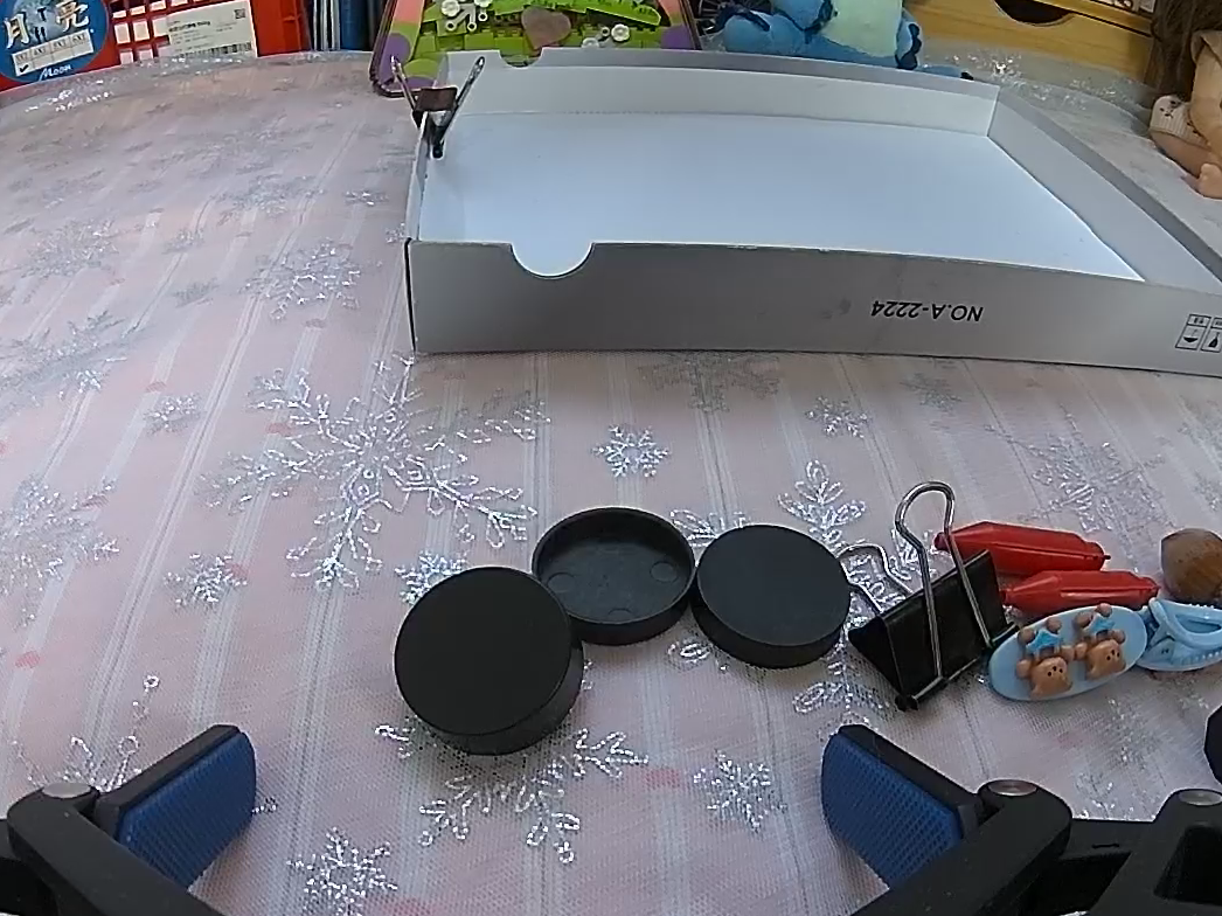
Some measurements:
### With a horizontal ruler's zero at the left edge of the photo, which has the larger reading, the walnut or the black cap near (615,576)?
The walnut

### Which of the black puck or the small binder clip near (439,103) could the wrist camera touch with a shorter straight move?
The black puck

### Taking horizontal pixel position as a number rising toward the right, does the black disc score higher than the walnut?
No

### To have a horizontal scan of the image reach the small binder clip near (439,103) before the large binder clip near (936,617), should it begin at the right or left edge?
Left

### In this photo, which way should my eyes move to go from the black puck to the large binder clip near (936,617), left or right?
Right

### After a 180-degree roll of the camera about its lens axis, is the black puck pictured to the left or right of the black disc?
Right

